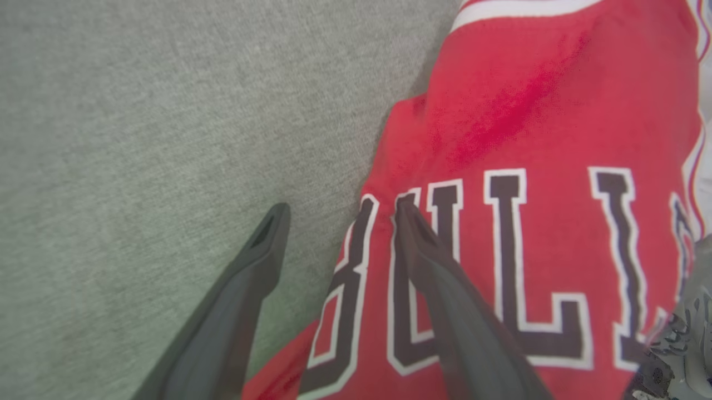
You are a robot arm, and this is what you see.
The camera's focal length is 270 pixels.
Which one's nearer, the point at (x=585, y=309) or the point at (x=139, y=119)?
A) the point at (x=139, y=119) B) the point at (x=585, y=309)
B

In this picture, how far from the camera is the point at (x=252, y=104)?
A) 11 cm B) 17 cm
A

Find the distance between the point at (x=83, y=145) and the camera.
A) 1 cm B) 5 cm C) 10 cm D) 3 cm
C

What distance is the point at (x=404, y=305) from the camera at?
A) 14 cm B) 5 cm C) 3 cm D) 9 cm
D

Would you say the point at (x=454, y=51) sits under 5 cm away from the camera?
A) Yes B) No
B

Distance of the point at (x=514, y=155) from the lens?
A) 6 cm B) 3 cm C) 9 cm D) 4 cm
C

